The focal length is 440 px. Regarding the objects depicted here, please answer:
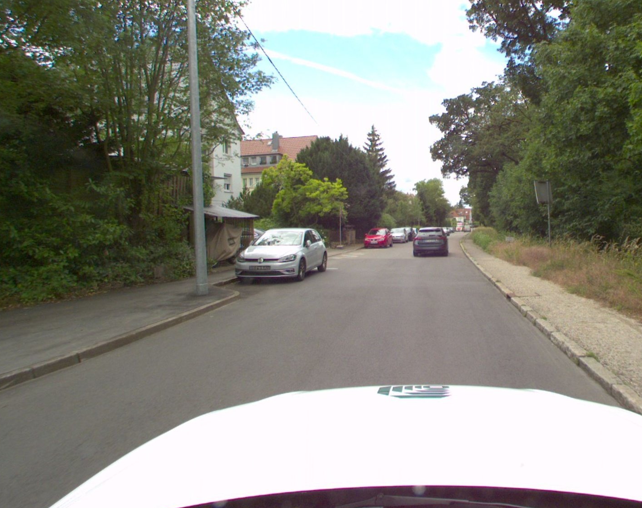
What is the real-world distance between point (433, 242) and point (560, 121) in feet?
32.0

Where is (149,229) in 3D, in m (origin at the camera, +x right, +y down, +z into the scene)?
(-4.34, -0.71, 12.85)

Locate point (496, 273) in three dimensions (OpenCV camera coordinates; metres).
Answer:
(5.11, 0.58, 11.93)

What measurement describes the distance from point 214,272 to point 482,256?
11.0 m

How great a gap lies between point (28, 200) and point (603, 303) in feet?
38.5

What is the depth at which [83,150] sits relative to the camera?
12.5 metres

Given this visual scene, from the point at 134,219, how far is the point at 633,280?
11.8 metres

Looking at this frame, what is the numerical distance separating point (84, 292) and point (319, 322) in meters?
5.84

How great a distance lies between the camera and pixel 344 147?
116ft

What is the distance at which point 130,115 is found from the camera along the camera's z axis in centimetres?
1108

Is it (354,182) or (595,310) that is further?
(354,182)

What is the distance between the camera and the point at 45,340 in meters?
6.52

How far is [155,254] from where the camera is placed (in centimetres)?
1248

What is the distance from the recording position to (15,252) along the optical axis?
32.5 feet

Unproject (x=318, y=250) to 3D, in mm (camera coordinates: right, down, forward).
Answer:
(103, -136, 14220)

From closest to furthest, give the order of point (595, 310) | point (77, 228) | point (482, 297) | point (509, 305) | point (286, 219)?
1. point (595, 310)
2. point (509, 305)
3. point (482, 297)
4. point (77, 228)
5. point (286, 219)

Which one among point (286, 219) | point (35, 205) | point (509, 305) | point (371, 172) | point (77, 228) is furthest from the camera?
point (371, 172)

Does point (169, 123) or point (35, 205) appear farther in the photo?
point (169, 123)

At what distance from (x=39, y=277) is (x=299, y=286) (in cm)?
520

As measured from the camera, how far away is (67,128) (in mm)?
11895

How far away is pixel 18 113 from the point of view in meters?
9.38

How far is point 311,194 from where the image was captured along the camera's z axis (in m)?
29.9

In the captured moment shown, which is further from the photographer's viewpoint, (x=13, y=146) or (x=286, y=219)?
(x=286, y=219)
